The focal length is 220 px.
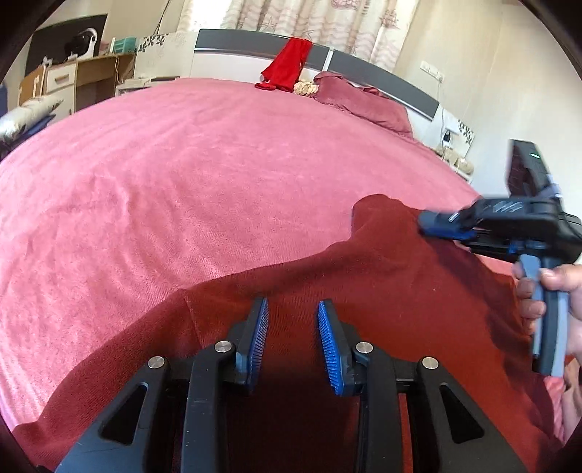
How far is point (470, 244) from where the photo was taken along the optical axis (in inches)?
6.99

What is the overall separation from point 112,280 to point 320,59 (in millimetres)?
1706

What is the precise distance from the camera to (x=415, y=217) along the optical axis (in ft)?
0.692

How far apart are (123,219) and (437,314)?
24.5 cm

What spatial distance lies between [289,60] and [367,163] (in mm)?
1305

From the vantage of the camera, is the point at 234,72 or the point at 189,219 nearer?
the point at 189,219

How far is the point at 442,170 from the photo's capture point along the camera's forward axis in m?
0.690

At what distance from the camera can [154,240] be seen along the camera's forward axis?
128 millimetres

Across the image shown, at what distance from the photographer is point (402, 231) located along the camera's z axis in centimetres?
18.5

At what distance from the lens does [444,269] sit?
0.567 ft

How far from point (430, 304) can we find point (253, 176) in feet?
0.651

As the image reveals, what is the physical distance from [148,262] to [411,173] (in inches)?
20.20

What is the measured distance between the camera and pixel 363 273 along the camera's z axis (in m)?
0.144

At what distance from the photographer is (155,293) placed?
0.346 feet

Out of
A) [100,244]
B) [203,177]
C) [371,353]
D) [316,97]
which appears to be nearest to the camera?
[371,353]

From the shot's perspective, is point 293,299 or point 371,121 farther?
point 371,121

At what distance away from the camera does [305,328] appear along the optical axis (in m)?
0.111

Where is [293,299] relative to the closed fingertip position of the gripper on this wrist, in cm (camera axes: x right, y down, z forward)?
(0.1, -0.6, -1.0)

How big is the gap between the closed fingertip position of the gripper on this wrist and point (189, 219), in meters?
0.094

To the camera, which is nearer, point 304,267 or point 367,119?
point 304,267

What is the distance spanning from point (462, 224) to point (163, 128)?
402 millimetres

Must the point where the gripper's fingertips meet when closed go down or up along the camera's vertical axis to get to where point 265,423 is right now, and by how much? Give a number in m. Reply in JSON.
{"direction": "down", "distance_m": 0.042}

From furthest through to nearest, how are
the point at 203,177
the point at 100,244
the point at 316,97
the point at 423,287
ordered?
the point at 316,97, the point at 203,177, the point at 423,287, the point at 100,244

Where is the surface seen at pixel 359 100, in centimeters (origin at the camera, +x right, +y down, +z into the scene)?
(43.6, -94.5, 117.6)

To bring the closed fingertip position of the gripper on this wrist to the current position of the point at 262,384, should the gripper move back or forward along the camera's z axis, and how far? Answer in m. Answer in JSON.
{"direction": "back", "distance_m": 0.044}

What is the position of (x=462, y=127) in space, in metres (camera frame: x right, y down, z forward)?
(1.568, -1.092, 1.389)

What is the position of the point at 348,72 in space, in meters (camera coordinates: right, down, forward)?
(0.405, -1.234, 1.201)
